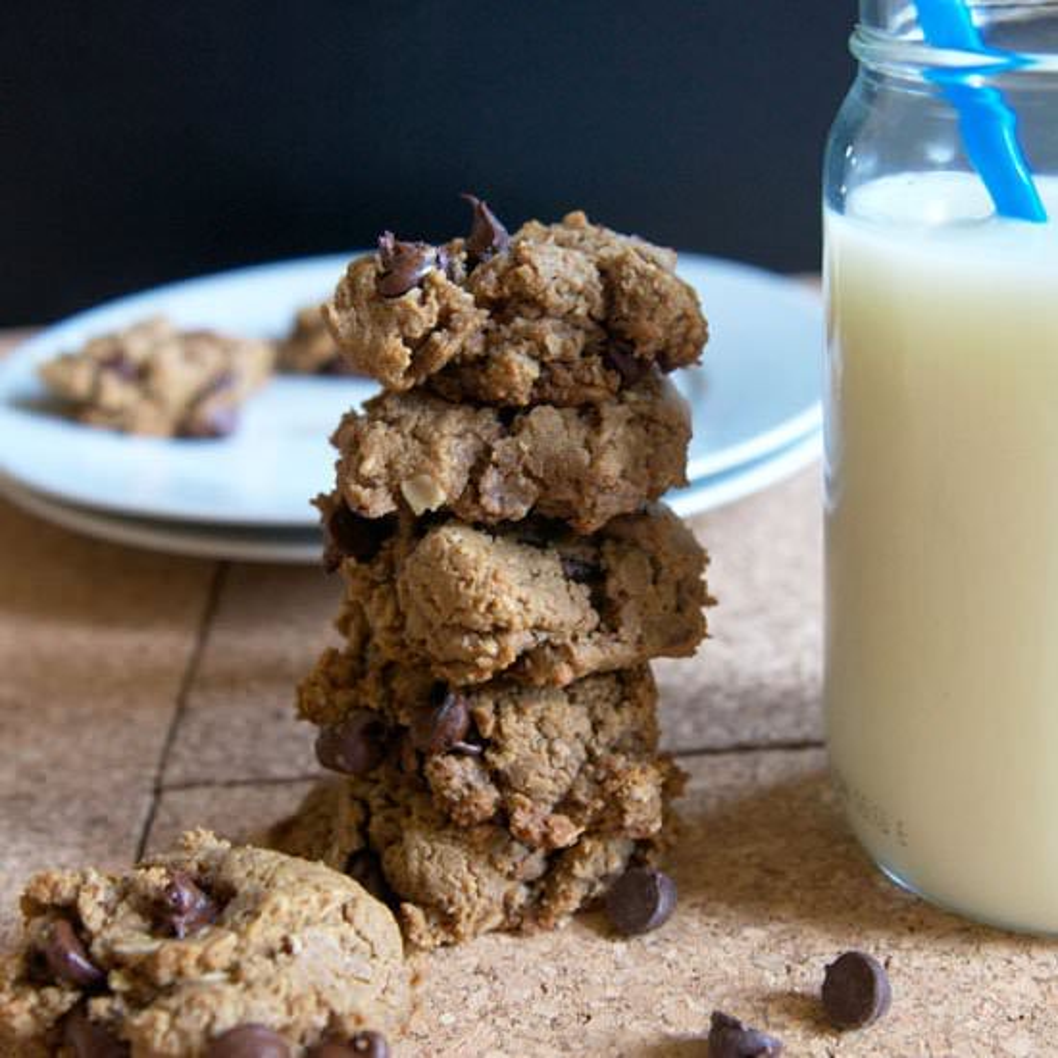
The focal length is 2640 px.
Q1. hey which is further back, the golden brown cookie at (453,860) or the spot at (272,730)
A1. the spot at (272,730)

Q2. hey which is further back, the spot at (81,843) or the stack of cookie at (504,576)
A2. the spot at (81,843)

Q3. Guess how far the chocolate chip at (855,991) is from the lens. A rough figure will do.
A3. 14 inches

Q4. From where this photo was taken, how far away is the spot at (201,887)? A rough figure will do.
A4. 14 inches

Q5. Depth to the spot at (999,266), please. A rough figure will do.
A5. 13 inches

